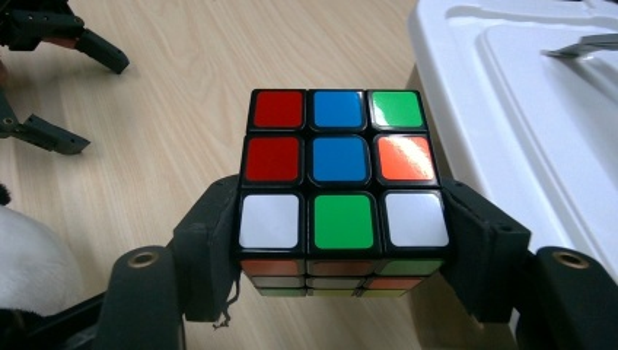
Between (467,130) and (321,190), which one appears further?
(467,130)

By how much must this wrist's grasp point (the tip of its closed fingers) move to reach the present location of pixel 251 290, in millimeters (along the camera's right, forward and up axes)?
(-48, 107, -74)

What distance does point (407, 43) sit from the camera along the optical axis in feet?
1.265

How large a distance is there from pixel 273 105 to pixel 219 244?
4.0 cm

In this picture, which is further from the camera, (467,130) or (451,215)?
(467,130)

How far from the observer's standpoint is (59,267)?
15.6 cm

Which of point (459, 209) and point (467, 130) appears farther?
point (467, 130)

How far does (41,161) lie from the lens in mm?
251

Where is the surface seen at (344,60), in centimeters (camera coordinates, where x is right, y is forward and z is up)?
(4.1, 35.5, 12.8)

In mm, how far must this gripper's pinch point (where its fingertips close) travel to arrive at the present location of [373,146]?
36

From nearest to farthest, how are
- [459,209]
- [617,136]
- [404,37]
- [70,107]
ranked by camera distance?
[459,209], [617,136], [70,107], [404,37]

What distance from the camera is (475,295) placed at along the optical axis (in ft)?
0.218

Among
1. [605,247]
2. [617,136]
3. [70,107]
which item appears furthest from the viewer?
[70,107]

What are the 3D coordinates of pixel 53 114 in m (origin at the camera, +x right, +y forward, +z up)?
(-0.223, 0.274, 0.053)

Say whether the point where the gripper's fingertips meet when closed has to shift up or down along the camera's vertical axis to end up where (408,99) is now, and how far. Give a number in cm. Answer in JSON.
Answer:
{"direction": "up", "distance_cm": 2.7}

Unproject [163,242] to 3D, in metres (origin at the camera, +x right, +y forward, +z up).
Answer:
(-0.105, 0.230, -0.050)

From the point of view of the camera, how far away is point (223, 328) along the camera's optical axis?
0.206m

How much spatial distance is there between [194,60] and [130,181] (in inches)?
5.81

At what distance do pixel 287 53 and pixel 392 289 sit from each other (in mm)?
309

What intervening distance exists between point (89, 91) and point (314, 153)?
0.305m

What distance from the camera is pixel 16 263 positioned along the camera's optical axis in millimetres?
138

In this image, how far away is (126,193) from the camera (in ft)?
0.807

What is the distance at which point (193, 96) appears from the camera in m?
0.303

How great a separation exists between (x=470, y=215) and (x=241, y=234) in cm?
5.0

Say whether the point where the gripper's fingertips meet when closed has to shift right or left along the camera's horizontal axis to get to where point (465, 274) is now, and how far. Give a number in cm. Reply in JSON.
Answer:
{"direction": "right", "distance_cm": 2.6}

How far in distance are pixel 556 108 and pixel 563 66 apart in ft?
0.125

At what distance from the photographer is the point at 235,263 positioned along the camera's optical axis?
73 millimetres
